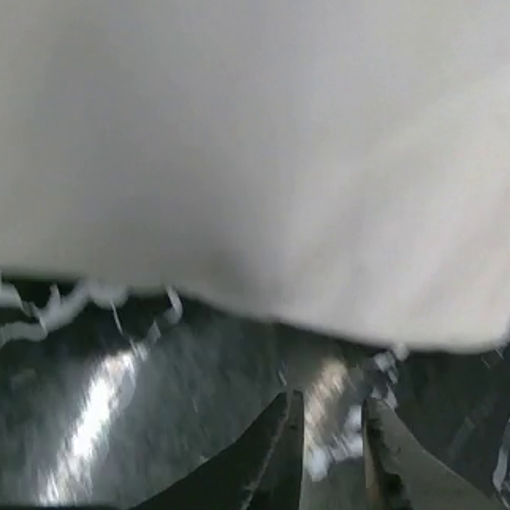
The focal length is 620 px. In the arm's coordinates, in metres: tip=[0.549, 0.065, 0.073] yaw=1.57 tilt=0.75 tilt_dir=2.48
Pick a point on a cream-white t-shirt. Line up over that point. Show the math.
Cream-white t-shirt: at (273, 117)
Spot straight below the gripper: (244, 342)
Error right in the image ≈ 0.005 m
Error up in the image ≈ 0.068 m
Image right, in the arm's axes = (cos(yaw), sin(yaw)) = (cos(1.57), sin(1.57)) = (0.001, 1.000)
Image up, in the arm's axes = (-sin(yaw), cos(yaw)) = (-1.000, 0.001)
Move = error right × image right + error up × image up = 0.005 × (0.001, 1.000) + 0.068 × (-1.000, 0.001) = (-0.068, 0.005) m
Goal = tip + move = (0.549, 0.065) + (-0.068, 0.005) = (0.481, 0.070) m
Distance to move = √((-0.068)² + 0.005²) = 0.068 m
Lined up before the move (within 0.02 m)? 0.068 ≥ 0.02, so no
